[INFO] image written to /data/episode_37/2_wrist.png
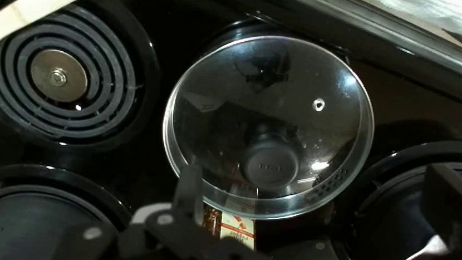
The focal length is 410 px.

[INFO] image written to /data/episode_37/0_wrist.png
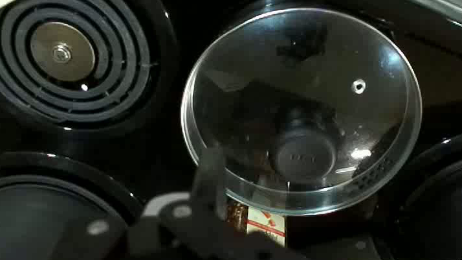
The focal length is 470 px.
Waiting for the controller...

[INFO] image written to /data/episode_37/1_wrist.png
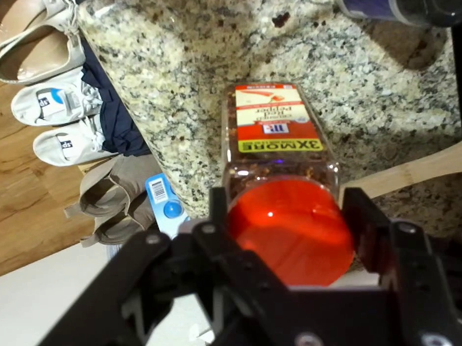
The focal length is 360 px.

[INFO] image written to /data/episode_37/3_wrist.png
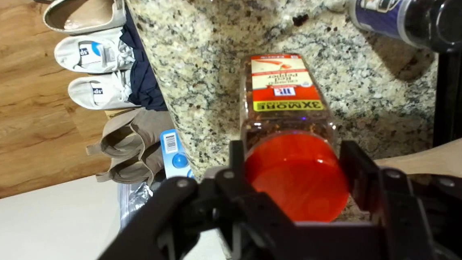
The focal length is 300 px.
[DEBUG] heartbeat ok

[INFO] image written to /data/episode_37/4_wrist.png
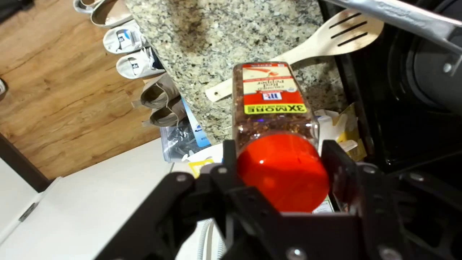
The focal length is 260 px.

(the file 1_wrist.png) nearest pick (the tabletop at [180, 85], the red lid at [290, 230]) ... The red lid
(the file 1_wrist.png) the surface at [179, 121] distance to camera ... 12.4 inches
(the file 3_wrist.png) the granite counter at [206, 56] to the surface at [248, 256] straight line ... 9.0 inches
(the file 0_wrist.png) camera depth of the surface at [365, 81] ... 15.9 inches
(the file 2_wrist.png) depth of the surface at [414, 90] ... 16.2 inches
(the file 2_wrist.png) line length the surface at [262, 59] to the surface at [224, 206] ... 6.7 inches
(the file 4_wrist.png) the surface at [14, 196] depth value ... 59.9 inches
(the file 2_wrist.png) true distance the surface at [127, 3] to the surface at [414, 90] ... 11.5 inches
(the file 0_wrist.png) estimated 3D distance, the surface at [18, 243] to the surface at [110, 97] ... 5.8 inches
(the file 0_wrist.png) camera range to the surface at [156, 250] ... 4.5 inches
